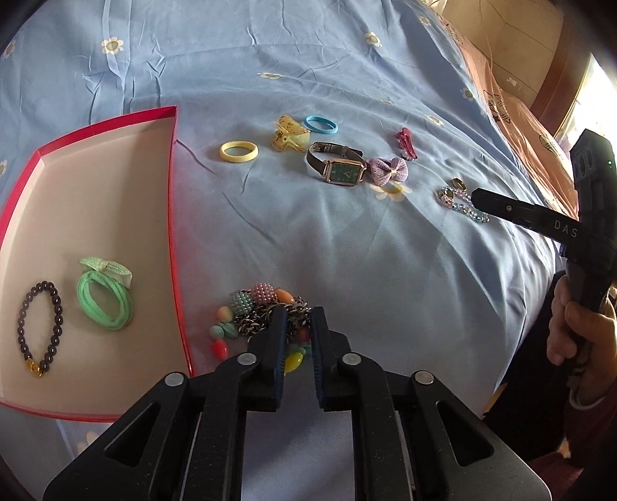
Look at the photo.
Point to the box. (128,218)
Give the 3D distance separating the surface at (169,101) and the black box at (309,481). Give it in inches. This image doesn't seem to have a black box in it.
